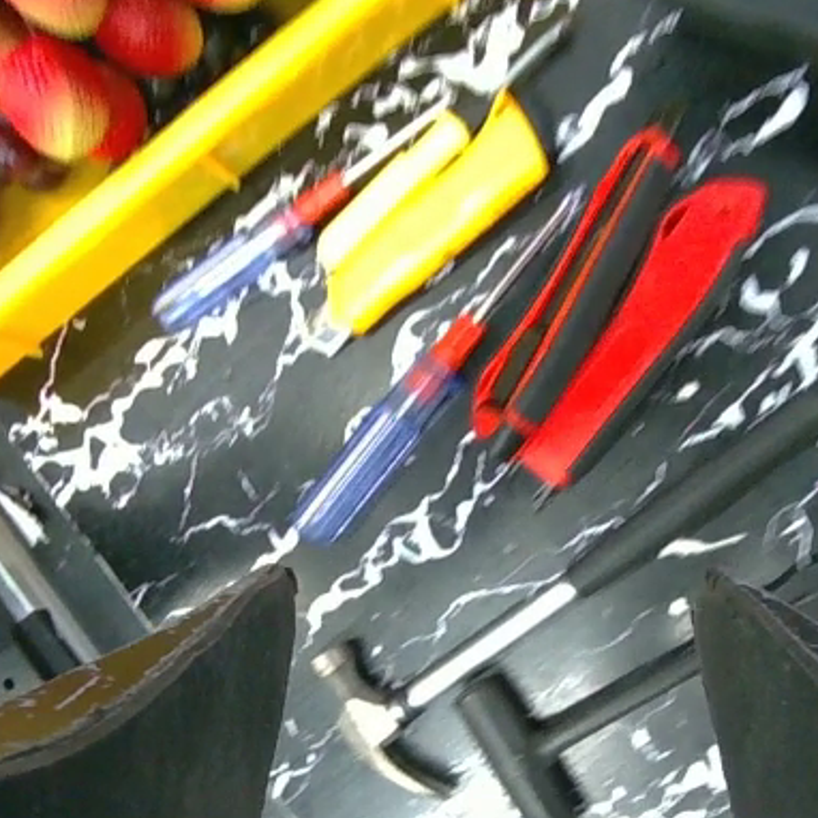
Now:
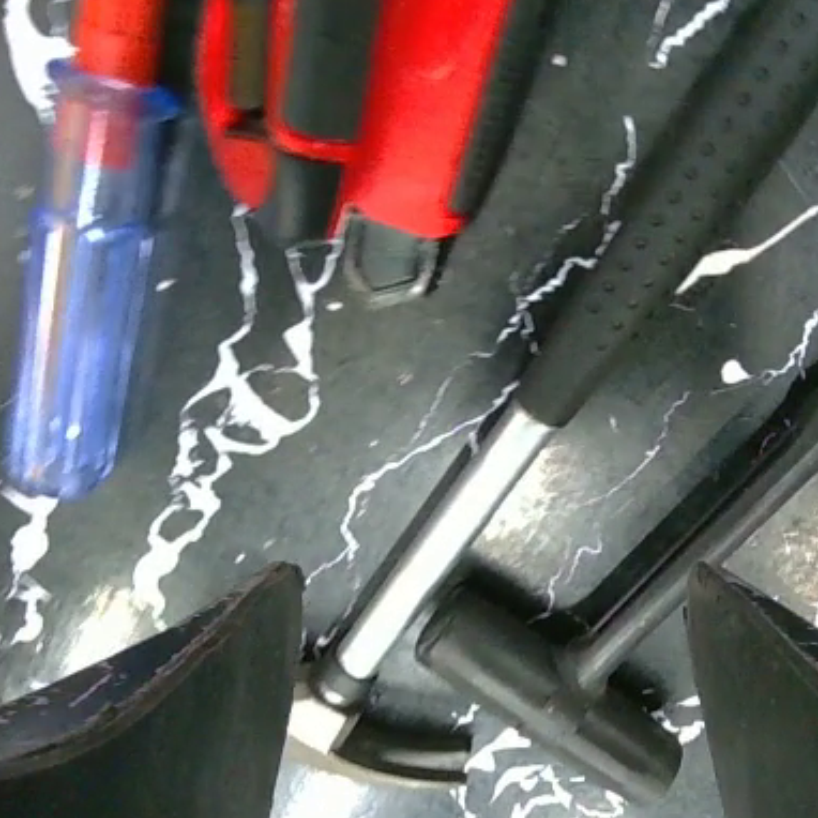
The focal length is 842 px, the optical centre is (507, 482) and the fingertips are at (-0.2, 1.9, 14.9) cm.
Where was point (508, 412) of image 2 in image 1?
[555, 584]
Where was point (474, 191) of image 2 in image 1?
[580, 470]
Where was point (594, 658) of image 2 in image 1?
[552, 740]
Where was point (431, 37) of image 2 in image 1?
[588, 398]
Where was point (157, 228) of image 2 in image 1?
[421, 433]
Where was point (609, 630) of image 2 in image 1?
[568, 725]
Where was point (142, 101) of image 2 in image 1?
[447, 378]
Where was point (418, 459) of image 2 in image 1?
[498, 595]
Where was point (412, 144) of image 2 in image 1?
[561, 438]
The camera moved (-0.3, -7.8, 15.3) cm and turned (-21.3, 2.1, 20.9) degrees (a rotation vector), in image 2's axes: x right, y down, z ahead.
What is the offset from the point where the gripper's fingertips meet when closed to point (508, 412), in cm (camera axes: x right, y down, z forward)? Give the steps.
In image 1: (555, 584)
Lens distortion: small
Corrected for the turn = (555, 584) rotated by (21.3, -2.1, -20.9) degrees = (501, 254)
Shift in y = 254 - 412 = -158 px
Pixels from centre = 254 - 482 = -228 px
Depth = (focal length * move down - pixels from centre * move ahead) / shift = (842 * (-7.8) - (-228) * 15.3) / (-158) = (-6567.6 - (-3488.4)) / (-158) = -3079.2 / (-158) = 19.5 cm
Right of the camera = (x - centre x) * depth / focal length = (508 - 507) * 19.5 / 842 = 0.0 cm
Down from the camera = (y - centre y) * depth / focal length = (412 - 482) * 19.5 / 842 = -1.6 cm
From the fingertips = (right, down, depth) - fingertips = (0.0, -1.6, 19.5) - (-0.2, 1.9, 14.9) = (0.2, -3.5, 4.6) cm
Is that point where the fingertips would close? no
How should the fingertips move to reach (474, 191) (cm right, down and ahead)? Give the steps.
In image 1: (580, 470)
Lens distortion: small
Corrected for the turn = (580, 470) rotated by (21.3, -2.1, -20.9) degrees = (484, 125)
Shift in y = 125 - 191 = -66 px
Pixels from centre = 125 - 482 = -357 px
Depth = (focal length * move down - pixels from centre * move ahead) / shift = (842 * (-7.8) - (-357) * 15.3) / (-66) = (-6567.6 - (-5462.1)) / (-66) = -1105.5 / (-66) = 16.8 cm
Right of the camera = (x - centre x) * depth / focal length = (474 - 507) * 16.8 / 842 = -0.7 cm
Down from the camera = (y - centre y) * depth / focal length = (191 - 482) * 16.8 / 842 = -5.8 cm
From the fingertips = (right, down, depth) - fingertips = (-0.7, -5.8, 16.8) - (-0.2, 1.9, 14.9) = (-0.5, -7.7, 1.9) cm
Is that point where the fingertips would close? no
